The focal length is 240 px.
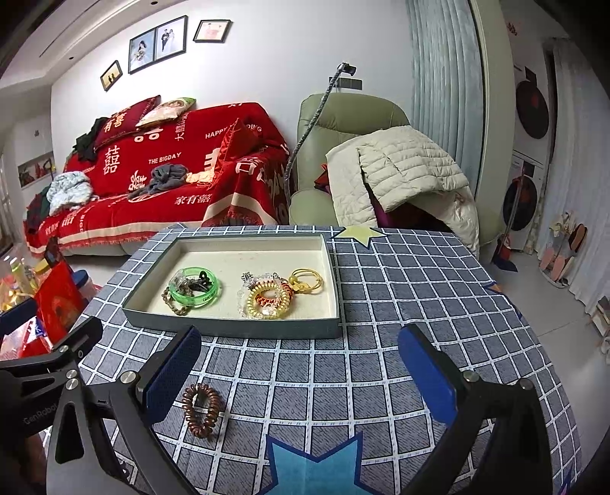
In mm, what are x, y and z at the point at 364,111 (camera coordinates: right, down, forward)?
(393, -885, 1155)

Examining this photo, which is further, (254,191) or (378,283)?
(254,191)

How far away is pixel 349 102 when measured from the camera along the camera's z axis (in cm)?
114.4

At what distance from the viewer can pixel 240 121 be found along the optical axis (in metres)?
1.010

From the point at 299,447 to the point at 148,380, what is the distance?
0.542 feet

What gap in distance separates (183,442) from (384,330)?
261 mm

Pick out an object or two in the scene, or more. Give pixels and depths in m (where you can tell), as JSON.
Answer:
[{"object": "green bangle", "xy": [193, 289]}, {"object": "yellow spiral hair tie", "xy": [269, 301]}, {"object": "green armchair", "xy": [311, 150], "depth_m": 1.176}, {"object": "grey tray", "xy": [236, 328], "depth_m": 0.255}, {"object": "brown spiral hair tie", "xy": [201, 409]}]

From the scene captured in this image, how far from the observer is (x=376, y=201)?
68.4 cm

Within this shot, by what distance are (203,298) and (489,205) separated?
1.538 meters

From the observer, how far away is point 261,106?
1.504 meters

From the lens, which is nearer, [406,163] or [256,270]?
[256,270]

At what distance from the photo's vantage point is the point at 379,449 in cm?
14.9

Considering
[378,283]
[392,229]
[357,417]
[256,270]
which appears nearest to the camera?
[357,417]

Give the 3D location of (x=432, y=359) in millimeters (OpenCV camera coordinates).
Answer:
(51, 38, 73)

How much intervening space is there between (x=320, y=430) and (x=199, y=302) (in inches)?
8.94

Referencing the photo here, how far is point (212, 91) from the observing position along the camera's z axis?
4.744 feet

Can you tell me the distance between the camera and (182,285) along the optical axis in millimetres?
331

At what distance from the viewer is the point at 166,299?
11.89 inches
